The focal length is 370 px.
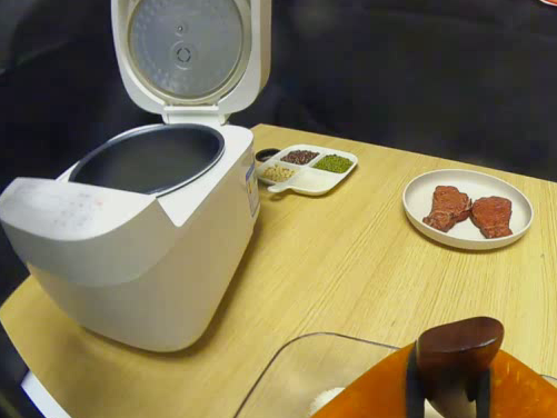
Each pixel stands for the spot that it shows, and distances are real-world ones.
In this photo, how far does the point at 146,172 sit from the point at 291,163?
305 mm

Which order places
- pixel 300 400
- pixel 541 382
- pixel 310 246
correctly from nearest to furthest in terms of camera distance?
pixel 541 382 → pixel 300 400 → pixel 310 246

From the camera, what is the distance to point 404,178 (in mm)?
612

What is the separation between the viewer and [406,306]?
14.17 inches

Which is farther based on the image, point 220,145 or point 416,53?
point 416,53

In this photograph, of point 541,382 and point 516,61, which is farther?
point 516,61

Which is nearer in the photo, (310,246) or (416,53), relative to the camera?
(310,246)

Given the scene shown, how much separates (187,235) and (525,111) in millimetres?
679

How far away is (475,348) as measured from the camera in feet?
0.308

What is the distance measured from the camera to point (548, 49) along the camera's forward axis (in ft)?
1.537

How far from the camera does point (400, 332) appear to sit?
1.077 feet

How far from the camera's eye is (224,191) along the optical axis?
0.333m

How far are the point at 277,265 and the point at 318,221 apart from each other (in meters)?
0.114

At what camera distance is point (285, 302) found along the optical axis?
15.43 inches

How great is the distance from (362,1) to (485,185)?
527mm

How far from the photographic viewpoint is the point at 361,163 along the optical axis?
0.676 m

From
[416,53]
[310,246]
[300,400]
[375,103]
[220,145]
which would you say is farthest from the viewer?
[375,103]

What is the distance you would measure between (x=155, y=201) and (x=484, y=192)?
0.511m

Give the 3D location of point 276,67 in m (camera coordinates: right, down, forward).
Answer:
(-0.035, -0.420, 0.906)

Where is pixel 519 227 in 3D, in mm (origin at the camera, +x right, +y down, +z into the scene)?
(338, 34, 424)

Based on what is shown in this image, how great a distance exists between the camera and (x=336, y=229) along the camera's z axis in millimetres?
507

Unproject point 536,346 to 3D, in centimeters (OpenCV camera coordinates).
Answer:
(24.0, 16.8, 26.7)

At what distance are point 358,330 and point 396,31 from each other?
2.171 feet
